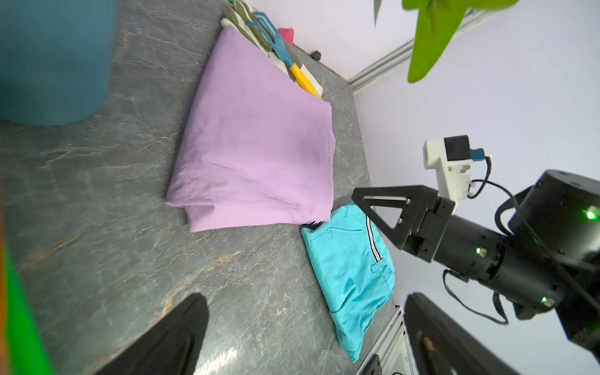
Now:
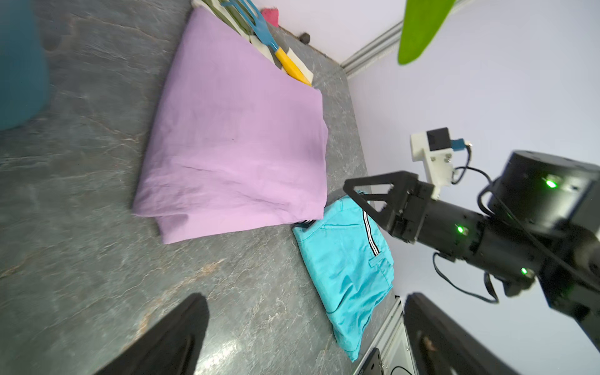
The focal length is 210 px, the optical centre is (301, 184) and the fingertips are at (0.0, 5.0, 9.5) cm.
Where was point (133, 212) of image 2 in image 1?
[166, 201]
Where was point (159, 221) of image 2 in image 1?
[188, 210]
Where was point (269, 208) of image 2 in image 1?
[282, 206]
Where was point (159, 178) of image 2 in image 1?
[190, 172]
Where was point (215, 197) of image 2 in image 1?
[237, 192]
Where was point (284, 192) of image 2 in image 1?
[296, 193]
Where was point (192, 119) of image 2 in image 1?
[219, 123]
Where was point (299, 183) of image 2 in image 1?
[309, 187]
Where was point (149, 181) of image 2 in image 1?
[182, 174]
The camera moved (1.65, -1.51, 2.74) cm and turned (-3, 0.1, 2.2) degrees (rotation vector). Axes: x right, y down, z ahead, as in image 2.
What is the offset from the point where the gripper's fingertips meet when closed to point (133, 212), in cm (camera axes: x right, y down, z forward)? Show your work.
Same point in image 1: (166, 201)
Lens distortion: small
With the camera's turn undone = (166, 201) rotated by (3, -0.1, -2.2) degrees = (166, 195)
Disparity in x = 166 − 133 = 33 px
Pixels from centre = 166 − 301 = -135 px
Depth = (focal length × move right − pixels from centre × move ahead) ÷ disparity = (210 × 1.65 − (-135) × 2.74) ÷ 33 = (346.5 − (-369.9)) ÷ 33 = 716.4 ÷ 33 = 21.7 cm
Right of the camera ≈ -17.4 cm
Down from the camera ≈ 2.7 cm
Offset = (right, down, depth) − fingertips = (-17.4, 2.7, 21.7) − (0.0, 5.0, 9.5) = (-17.4, -2.3, 12.2) cm
Would the fingertips close on that exact spot? no
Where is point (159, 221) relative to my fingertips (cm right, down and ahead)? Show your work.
Same point in image 1: (188, 210)
Lens distortion: small
With the camera's turn undone = (188, 210) rotated by (3, -0.1, -2.2) degrees = (189, 203)
Disparity in x = 189 − 159 = 30 px
Pixels from centre = 189 − 301 = -112 px
Depth = (focal length × move right − pixels from centre × move ahead) ÷ disparity = (210 × 1.65 − (-112) × 2.74) ÷ 30 = (346.5 − (-306.88)) ÷ 30 = 653.38 ÷ 30 = 21.8 cm
Right of the camera ≈ -14.7 cm
Down from the camera ≈ 3.6 cm
Offset = (right, down, depth) − fingertips = (-14.7, 3.6, 21.8) − (0.0, 5.0, 9.5) = (-14.7, -1.4, 12.3) cm
Would the fingertips close on that exact spot? no
